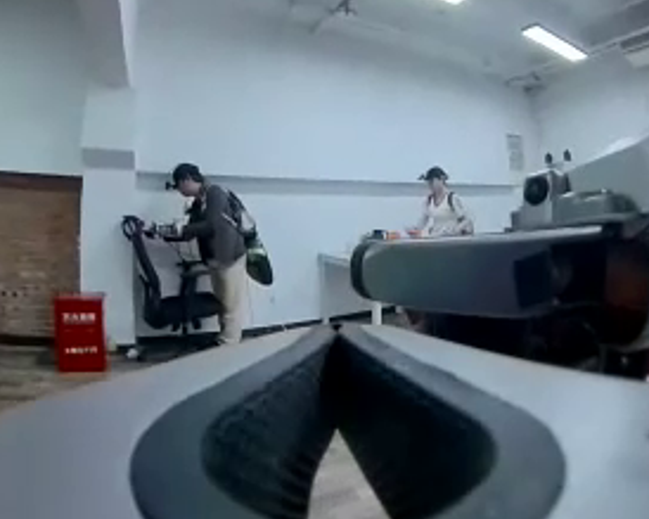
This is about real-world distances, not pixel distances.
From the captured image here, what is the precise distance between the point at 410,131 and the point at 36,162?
375.2 cm

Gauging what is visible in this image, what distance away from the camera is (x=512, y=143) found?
4684 mm

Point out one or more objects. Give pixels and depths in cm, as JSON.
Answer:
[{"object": "red box", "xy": [79, 323], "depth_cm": 233.9}]

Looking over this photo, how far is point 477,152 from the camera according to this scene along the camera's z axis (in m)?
4.352

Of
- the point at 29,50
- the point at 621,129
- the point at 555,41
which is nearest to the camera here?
the point at 29,50

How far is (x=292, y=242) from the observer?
11.415 feet

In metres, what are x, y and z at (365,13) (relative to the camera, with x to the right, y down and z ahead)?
(0.430, -2.451, 2.996)

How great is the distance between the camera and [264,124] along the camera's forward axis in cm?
311.7

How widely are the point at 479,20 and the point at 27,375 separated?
5.313 m

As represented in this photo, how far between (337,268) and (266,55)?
89.13 inches

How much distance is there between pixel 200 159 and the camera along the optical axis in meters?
2.925

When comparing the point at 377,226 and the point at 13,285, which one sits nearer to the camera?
the point at 13,285

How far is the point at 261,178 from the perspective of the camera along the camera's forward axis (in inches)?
127.26

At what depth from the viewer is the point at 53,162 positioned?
2.446m

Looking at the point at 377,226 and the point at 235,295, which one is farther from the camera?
the point at 377,226

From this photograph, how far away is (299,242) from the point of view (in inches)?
138.31

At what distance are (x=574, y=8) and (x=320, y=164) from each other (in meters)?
3.608

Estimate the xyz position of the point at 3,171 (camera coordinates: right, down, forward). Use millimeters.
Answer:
(-2616, -528, 2294)
